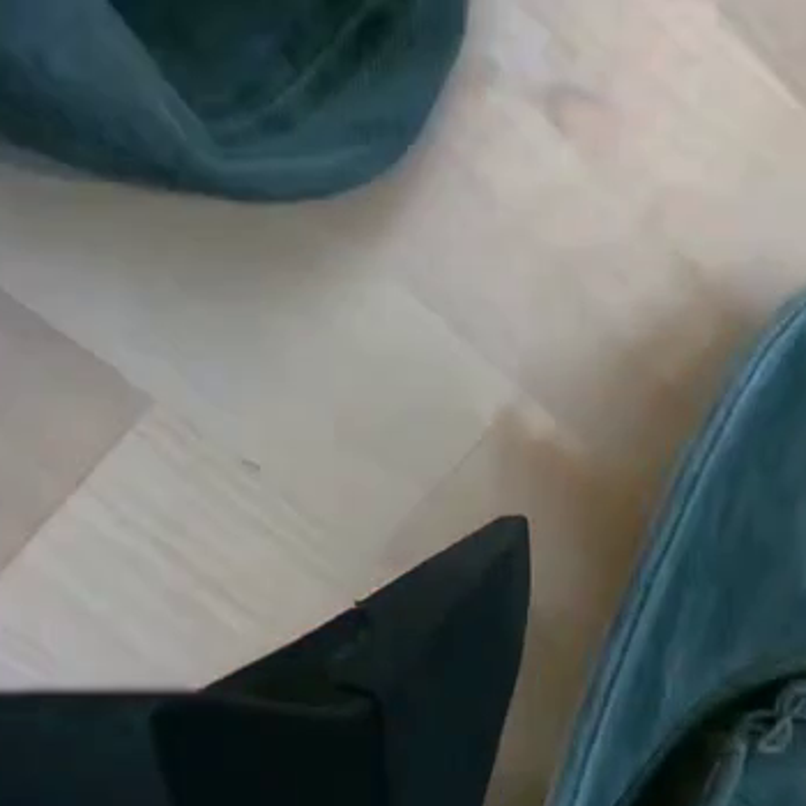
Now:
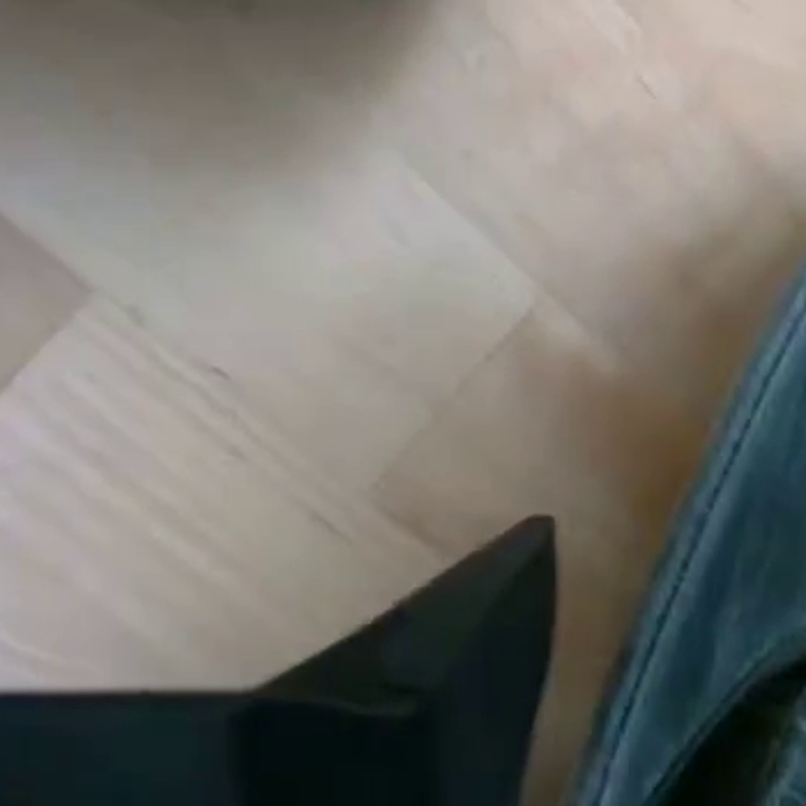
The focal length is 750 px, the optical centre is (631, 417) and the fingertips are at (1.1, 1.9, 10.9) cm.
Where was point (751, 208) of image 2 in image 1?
[690, 308]
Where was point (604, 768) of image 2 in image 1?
[575, 785]
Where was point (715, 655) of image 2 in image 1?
[665, 691]
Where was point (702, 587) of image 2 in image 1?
[651, 636]
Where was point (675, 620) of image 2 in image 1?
[630, 664]
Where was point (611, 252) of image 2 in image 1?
[574, 353]
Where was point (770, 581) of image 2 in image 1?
[709, 629]
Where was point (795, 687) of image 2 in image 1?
[736, 715]
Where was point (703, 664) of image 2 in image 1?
[655, 699]
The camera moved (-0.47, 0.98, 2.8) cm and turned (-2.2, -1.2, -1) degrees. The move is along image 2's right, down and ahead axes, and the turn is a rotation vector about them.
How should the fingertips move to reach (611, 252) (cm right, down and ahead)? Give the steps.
Match in image 1: (574, 353)
Lens distortion: small
Without the rotation = (574, 353) rotated by (2.2, 1.2, 1) degrees = (591, 323)
Disparity in y = 323 - 252 = 71 px
Pixels from centre = 323 - 417 = -94 px
Depth = (focal length × move down - pixels from centre × move ahead) / disparity = (750 × 0.98 - (-94) × 2.8) / 71 = (735 - (-263.2)) / 71 = 998.2 / 71 = 14.1 cm
Right of the camera = (x - centre x) × depth / focal length = (611 - 631) × 14.1 / 750 = -0.4 cm
Down from the camera = (y - centre y) × depth / focal length = (252 - 417) × 14.1 / 750 = -3.1 cm
From the fingertips = (right, down, depth) - fingertips = (-0.4, -3.1, 14.1) - (1.1, 1.9, 10.9) = (-1.5, -5.0, 3.2) cm
If I closed now, would that point be between the fingertips? no
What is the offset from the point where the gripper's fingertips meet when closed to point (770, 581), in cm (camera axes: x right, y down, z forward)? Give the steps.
Match in image 1: (709, 629)
Lens distortion: small
Without the rotation = (709, 629) rotated by (2.2, 1.2, 1) degrees = (721, 600)
Disparity in x = 721 - 770 = -49 px
Pixels from centre = 721 - 631 = 90 px
Depth = (focal length × move right - pixels from centre × move ahead) / disparity = (750 × (-0.47) - 90 × 2.8) / (-49) = (-352.5 - 252) / (-49) = -604.5 / (-49) = 12.3 cm
Right of the camera = (x - centre x) × depth / focal length = (770 - 631) × 12.3 / 750 = 2.3 cm
Down from the camera = (y - centre y) × depth / focal length = (581 - 417) × 12.3 / 750 = 2.7 cm
From the fingertips = (right, down, depth) - fingertips = (2.3, 2.7, 12.3) - (1.1, 1.9, 10.9) = (1.2, 0.8, 1.4) cm
If I closed now, would that point be between the fingertips? maybe
